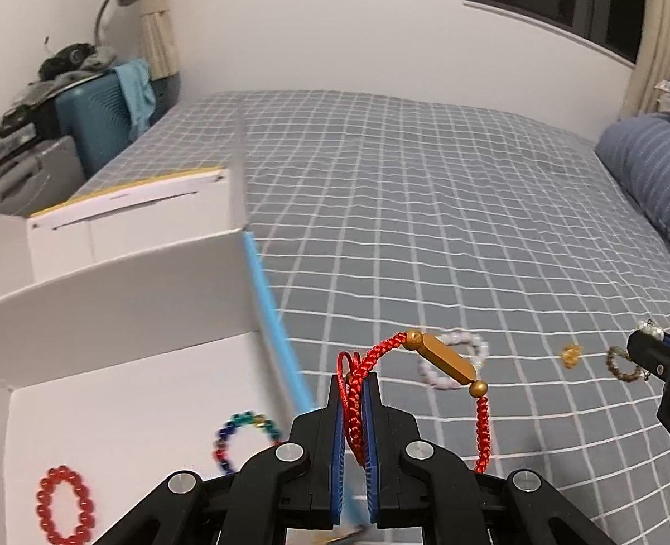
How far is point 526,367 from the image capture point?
299mm

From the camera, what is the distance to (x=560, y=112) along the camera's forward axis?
0.94 meters

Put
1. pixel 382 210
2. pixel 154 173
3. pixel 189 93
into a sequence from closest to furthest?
pixel 382 210 < pixel 154 173 < pixel 189 93

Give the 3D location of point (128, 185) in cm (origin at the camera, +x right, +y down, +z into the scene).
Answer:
(-30.1, -13.3, 42.5)

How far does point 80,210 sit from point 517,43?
1256 mm

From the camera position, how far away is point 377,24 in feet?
2.90

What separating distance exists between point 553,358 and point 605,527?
19.4 cm

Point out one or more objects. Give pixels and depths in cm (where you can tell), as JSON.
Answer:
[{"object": "gold bar", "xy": [451, 365], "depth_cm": 12.2}, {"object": "red bead bracelet", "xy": [66, 508]}, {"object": "open white box", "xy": [130, 352], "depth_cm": 28.8}, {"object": "multicoloured bead bracelet", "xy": [243, 438]}]

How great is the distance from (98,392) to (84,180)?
29.23 inches

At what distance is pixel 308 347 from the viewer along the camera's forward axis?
32.0 centimetres

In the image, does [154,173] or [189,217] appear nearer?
[189,217]

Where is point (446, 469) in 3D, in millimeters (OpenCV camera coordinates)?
(24, 42, 63)

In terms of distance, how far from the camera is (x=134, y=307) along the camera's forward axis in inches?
10.31

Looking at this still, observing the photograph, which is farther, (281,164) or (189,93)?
(189,93)

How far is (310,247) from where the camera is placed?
458mm

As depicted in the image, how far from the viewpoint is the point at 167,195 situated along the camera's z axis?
1.450ft

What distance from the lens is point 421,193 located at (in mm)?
606

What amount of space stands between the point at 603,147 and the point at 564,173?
264 mm
